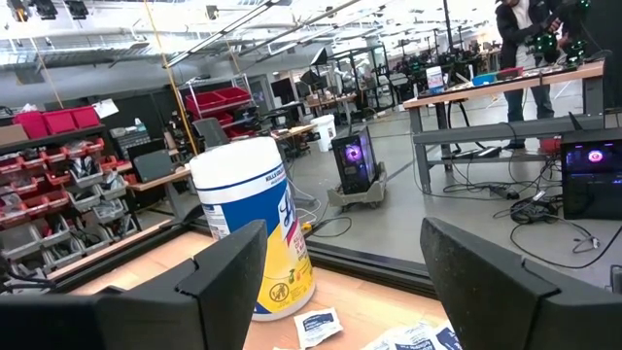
Can you tell how far pixel <221, 82> is from the camera?
[A] 8982 millimetres
[B] 4421 millimetres
=> [B]
Estimate how far pixel <397, 113> lies from pixel <263, 181> in the physical scene.
[A] 2842 millimetres
[B] 5024 millimetres
[C] 8882 millimetres
[D] 15703 millimetres
=> [B]
how much further is pixel <513, 243> than pixel <195, 264> from the cam
[A] 5881 millimetres
[B] 10877 millimetres
[C] 3180 millimetres
[D] 1720 millimetres
=> [D]
Tell me the distance from the camera to pixel <397, 113>.
[A] 10199 millimetres
[B] 5045 millimetres
=> [B]
Pixel <263, 181> is it farther from camera than pixel <469, 304>?
[A] Yes
[B] No
=> [A]
What's the depth to pixel <327, 317>?
[A] 376 millimetres
[B] 668 millimetres
=> [A]
distance from pixel <327, 317> to pixel <469, 304>?
[A] 142 millimetres
[B] 216 millimetres
[C] 500 millimetres
[D] 329 millimetres
=> [D]
